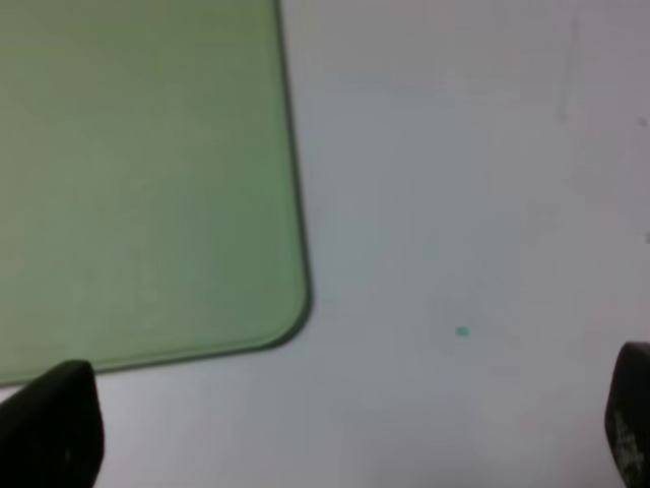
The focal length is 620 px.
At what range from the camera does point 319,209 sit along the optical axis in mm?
406

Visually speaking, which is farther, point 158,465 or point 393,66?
point 393,66

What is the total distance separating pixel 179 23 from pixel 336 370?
26.3cm

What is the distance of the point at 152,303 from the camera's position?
384 millimetres

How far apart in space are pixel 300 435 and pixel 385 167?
7.11 inches

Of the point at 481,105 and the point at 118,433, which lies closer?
the point at 118,433

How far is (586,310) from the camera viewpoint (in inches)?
15.58

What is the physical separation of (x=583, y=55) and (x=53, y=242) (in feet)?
1.254

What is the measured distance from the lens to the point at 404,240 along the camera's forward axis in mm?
402

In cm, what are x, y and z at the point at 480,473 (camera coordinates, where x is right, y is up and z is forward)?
(9.2, -13.7, 36.6)

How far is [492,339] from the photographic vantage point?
1.270 ft

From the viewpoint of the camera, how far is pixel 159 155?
41.1 cm

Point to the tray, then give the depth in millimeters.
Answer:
[141,184], 405 millimeters

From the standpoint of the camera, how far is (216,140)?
0.414 m

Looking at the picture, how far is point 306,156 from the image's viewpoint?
1.366 ft

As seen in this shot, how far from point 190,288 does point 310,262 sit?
0.252 feet

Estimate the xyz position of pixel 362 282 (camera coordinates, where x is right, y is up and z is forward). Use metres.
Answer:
(0.024, -0.027, 0.394)
